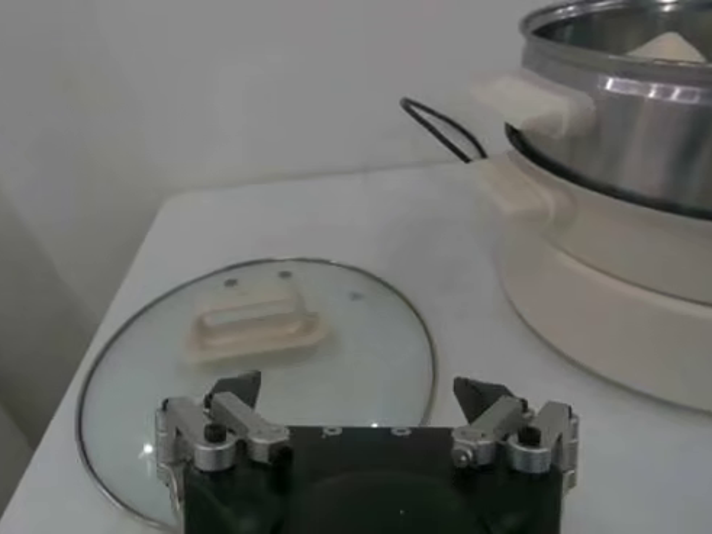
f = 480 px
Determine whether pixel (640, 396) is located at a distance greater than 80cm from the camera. no
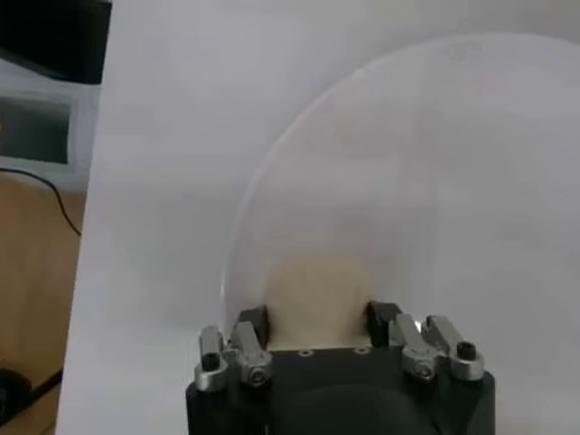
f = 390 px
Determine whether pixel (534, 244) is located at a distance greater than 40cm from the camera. no
